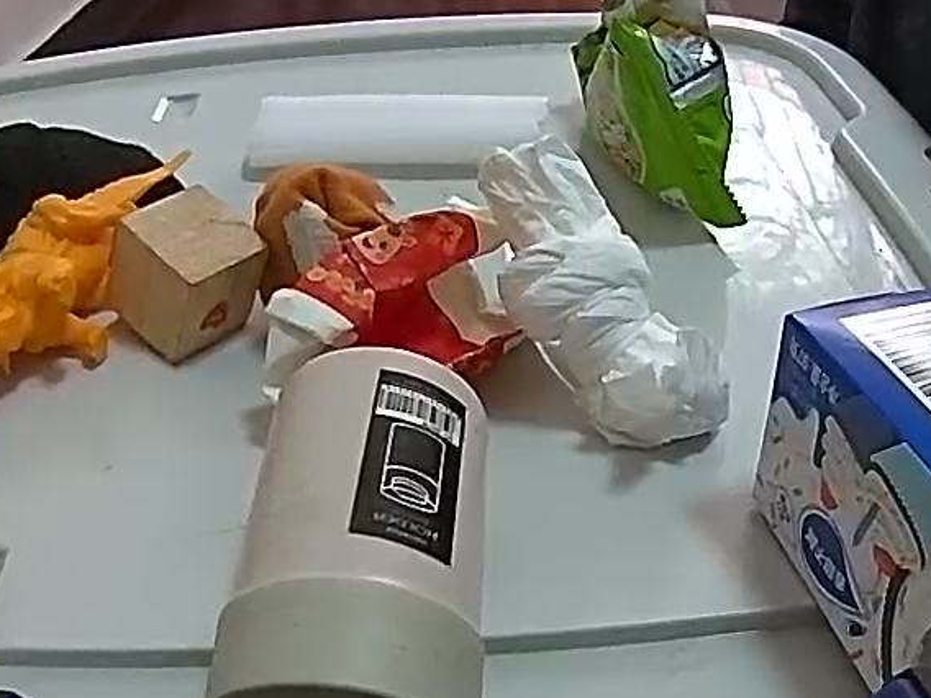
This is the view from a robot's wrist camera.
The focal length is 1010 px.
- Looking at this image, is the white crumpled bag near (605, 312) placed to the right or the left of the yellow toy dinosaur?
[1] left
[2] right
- 2
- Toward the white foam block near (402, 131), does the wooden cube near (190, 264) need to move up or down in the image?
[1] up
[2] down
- 1
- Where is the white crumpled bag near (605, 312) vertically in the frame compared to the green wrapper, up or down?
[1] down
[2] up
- 1
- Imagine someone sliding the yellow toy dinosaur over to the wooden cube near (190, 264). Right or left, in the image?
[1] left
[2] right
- 2
